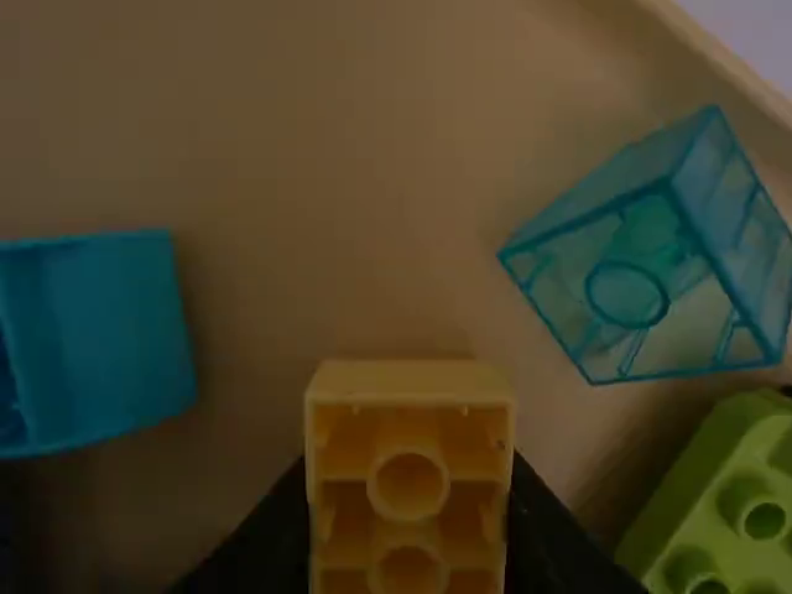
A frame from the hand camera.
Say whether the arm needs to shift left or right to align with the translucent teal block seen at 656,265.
right
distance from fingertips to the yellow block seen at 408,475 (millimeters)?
20 millimeters
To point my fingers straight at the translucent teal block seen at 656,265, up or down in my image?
up
